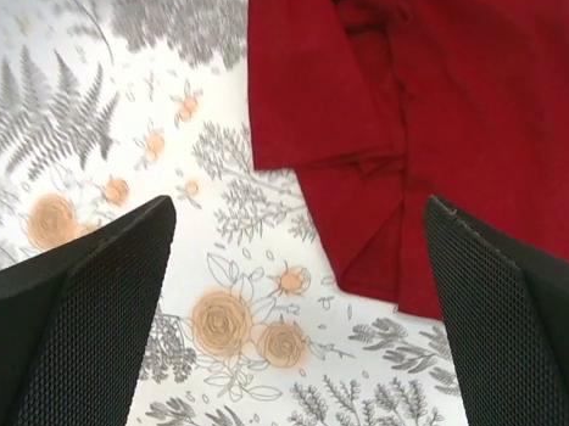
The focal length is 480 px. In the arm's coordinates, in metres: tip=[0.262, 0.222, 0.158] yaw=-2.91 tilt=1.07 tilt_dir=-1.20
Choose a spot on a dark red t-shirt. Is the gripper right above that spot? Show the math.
Dark red t-shirt: at (399, 32)
Going straight down, the gripper lands at: (359, 219)
Offset right in the image ≈ 0.027 m
Offset up in the image ≈ 0.111 m
Image right, in the arm's axes = (cos(yaw), sin(yaw)) = (cos(-2.91), sin(-2.91)) = (-0.973, -0.230)
Image up, in the arm's axes = (-sin(yaw), cos(yaw)) = (0.230, -0.973)
Move = offset right × image right + offset up × image up = 0.027 × (-0.973, -0.230) + 0.111 × (0.230, -0.973) = (-0.001, -0.114) m
New position = tip + move = (0.262, 0.222) + (-0.001, -0.114) = (0.261, 0.108) m
Length of the move = √((-0.001)² + (-0.114)²) = 0.114 m
Lined up (within 0.02 m)? 0.114 ≥ 0.02, so no
